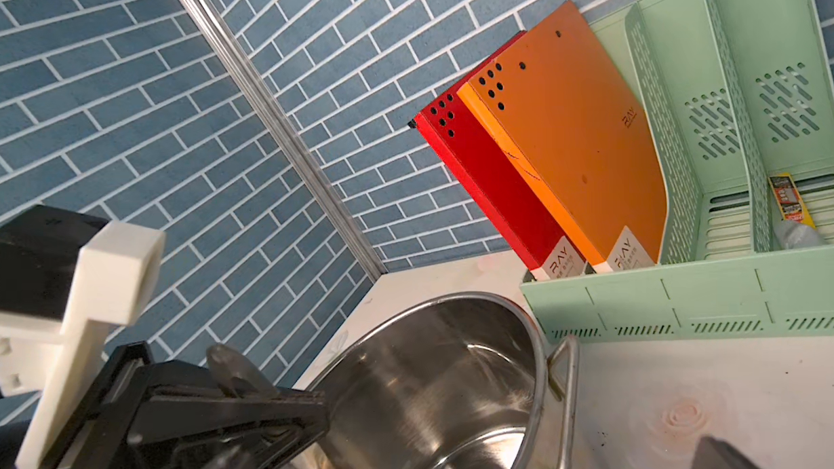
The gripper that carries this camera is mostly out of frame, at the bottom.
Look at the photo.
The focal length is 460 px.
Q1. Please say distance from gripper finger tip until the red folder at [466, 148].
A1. 15.8 inches

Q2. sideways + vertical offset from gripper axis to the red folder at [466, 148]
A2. 0.1 inches to the right, 3.2 inches down

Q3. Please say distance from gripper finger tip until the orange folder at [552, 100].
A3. 16.5 inches

